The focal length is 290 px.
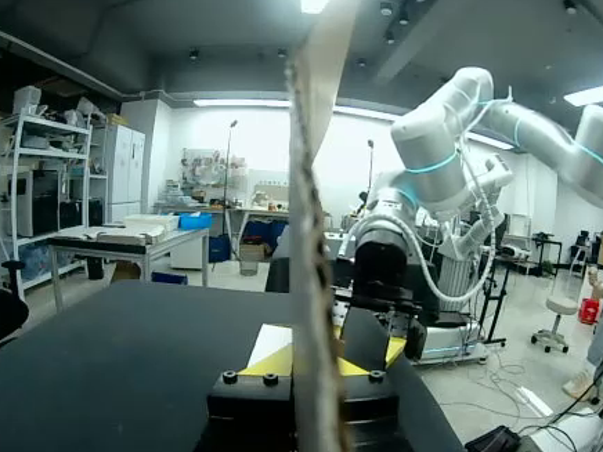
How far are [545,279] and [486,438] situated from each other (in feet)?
15.102

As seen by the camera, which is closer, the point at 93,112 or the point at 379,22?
the point at 93,112

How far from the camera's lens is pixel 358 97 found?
427.1 centimetres

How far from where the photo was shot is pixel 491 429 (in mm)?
935

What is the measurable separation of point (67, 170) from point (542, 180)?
734.2cm

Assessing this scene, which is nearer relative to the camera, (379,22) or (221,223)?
(379,22)

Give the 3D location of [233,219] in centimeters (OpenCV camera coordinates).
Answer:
(-106.7, -11.4, 447.3)

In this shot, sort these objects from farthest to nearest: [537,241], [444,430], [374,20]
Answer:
[537,241]
[374,20]
[444,430]

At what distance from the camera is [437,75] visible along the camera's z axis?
13.368 ft

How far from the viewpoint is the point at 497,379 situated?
135.1cm

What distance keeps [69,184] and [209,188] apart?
7.819ft

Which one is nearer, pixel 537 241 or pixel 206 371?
pixel 206 371

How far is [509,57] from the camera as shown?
111.45 inches

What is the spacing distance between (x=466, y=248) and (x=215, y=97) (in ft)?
13.804

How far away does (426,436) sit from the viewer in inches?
9.88

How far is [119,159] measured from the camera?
10.803 ft

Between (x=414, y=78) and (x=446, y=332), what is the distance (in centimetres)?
431.3

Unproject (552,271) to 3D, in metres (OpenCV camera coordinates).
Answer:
(4.611, 0.740, 3.820)

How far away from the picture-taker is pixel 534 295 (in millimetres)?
3010

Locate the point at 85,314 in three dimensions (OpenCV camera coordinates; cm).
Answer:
(-46.0, 17.9, 47.1)

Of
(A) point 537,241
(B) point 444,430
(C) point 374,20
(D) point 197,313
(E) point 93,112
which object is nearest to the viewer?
(B) point 444,430

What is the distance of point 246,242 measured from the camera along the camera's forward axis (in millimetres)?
4338

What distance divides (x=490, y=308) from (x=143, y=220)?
10.729 feet
